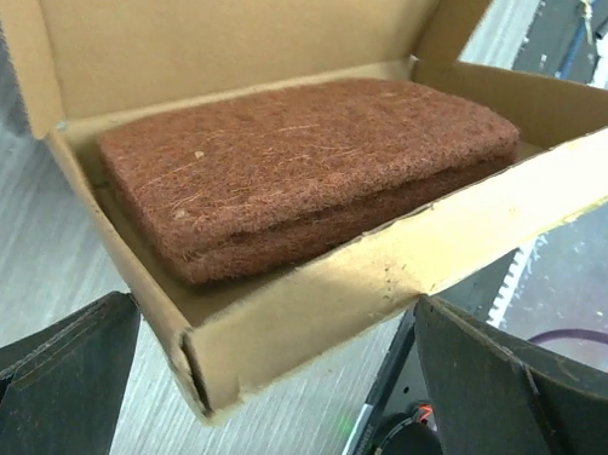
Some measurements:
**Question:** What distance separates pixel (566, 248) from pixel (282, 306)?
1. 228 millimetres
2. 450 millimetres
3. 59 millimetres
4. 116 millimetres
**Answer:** 2

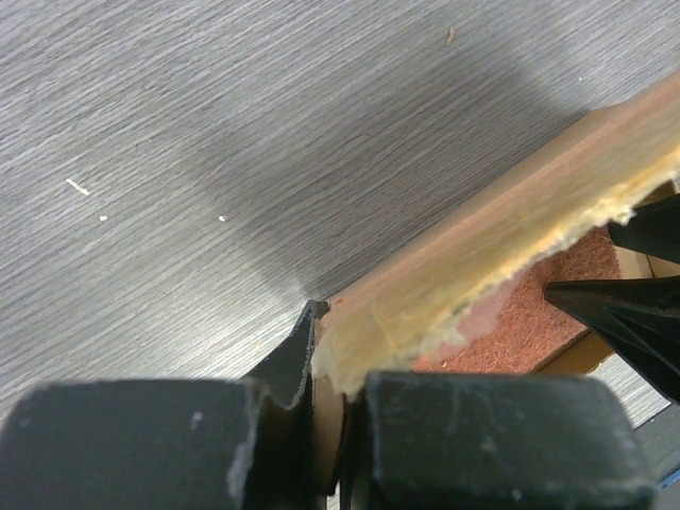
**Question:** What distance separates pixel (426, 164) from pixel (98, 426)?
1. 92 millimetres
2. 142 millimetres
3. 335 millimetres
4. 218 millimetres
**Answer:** 4

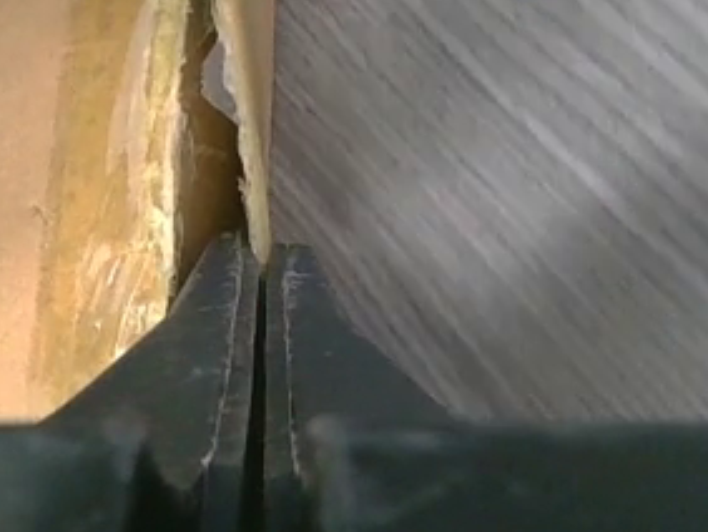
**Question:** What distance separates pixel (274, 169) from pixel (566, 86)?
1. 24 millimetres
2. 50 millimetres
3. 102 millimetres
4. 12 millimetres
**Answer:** 2

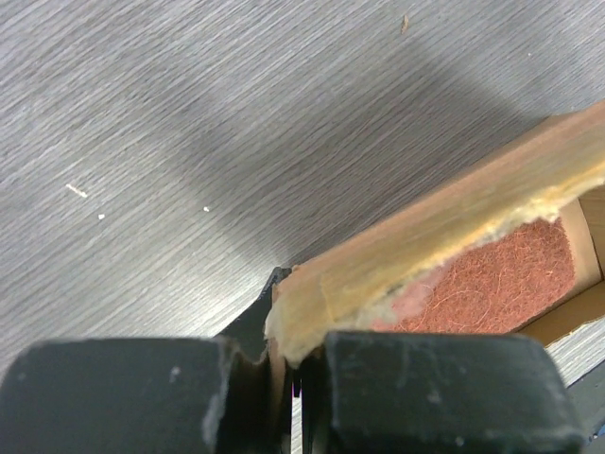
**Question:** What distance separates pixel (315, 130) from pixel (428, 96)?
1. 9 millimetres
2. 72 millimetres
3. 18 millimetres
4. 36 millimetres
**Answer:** 2

